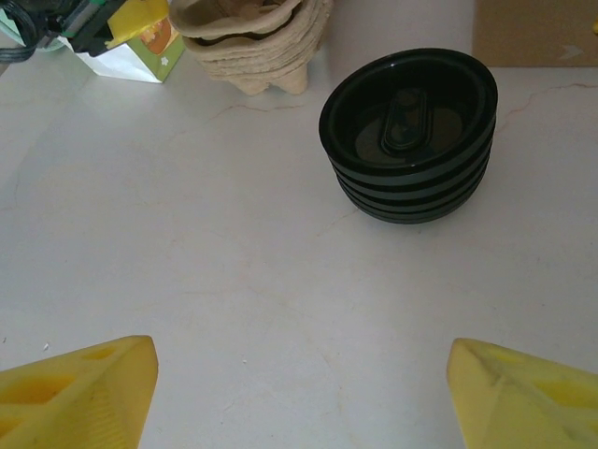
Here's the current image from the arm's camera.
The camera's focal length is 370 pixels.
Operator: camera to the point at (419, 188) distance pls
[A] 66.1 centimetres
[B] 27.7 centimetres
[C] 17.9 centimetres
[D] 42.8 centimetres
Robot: C
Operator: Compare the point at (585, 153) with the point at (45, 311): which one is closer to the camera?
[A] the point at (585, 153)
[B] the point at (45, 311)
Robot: A
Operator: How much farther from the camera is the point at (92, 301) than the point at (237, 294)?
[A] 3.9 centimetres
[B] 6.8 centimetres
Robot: A
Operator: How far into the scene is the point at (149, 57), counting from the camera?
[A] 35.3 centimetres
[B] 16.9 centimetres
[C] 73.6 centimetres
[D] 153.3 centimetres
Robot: A
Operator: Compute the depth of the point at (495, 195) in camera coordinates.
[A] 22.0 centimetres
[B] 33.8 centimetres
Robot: A
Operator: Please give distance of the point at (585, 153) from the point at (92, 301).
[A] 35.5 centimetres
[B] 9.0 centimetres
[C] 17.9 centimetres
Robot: A
